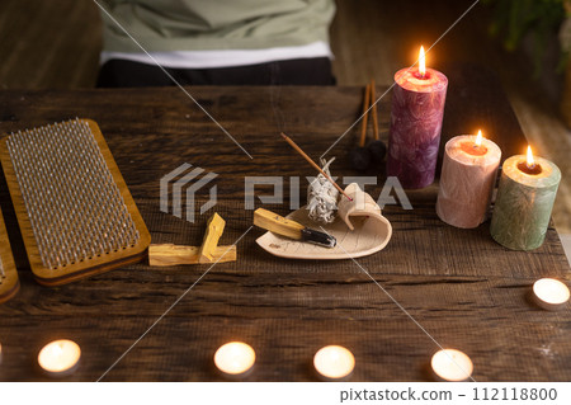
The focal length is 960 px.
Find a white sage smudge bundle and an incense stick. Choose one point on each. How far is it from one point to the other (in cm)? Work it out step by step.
White sage smudge bundle: pixel (322, 197), depth ≈ 102.4 cm
Incense stick: pixel (314, 164), depth ≈ 104.1 cm
Gap in the image plane ≈ 3.7 cm
Depth gap = 104.1 − 102.4 = 1.7 cm
Distance = √(gap in the image plane² + depth gap²) = √(3.7² + 1.7²) = 4.1 cm
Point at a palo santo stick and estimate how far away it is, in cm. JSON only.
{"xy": [187, 254], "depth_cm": 99.8}
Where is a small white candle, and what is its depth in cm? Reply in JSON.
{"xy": [60, 357], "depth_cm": 90.3}
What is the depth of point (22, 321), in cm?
94.6
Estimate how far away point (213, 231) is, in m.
1.021
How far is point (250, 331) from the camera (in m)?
0.933
